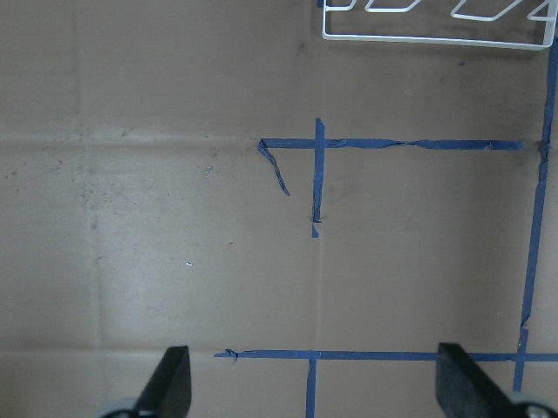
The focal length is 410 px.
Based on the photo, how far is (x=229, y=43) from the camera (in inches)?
16.31

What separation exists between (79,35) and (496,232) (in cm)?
48.8

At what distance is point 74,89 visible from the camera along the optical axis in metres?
0.42

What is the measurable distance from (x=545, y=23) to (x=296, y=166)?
290mm

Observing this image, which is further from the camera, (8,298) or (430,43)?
(8,298)

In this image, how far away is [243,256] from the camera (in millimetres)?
450

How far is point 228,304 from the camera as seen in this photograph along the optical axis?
1.506 feet

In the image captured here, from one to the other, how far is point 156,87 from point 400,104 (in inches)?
10.02

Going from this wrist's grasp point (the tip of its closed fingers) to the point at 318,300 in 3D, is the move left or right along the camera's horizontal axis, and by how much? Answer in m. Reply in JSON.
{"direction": "right", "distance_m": 0.031}

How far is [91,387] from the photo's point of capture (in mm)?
478

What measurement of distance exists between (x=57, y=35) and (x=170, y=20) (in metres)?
0.12

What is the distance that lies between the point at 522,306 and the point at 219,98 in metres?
0.41

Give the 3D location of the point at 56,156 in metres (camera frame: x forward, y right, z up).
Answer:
(0.434, -0.241, 0.057)

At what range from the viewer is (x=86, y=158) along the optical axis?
43.4 centimetres

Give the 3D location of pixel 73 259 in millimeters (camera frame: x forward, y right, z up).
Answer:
(453, -231, -57)

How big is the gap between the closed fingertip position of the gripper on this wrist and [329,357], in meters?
0.33

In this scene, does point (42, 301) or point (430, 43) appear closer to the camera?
point (430, 43)

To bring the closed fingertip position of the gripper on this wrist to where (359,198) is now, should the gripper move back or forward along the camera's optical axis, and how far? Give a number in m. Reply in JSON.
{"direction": "forward", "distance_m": 0.278}

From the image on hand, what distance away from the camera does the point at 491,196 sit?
1.431ft

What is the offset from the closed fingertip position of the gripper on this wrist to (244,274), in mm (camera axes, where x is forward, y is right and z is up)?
(293, -52, -16)

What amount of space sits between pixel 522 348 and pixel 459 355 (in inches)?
16.28

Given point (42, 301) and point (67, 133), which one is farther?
point (42, 301)

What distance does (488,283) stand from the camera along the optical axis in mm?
452

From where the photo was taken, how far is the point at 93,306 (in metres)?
0.46

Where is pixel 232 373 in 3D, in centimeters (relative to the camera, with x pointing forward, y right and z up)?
(47.3, -5.6, -19.2)
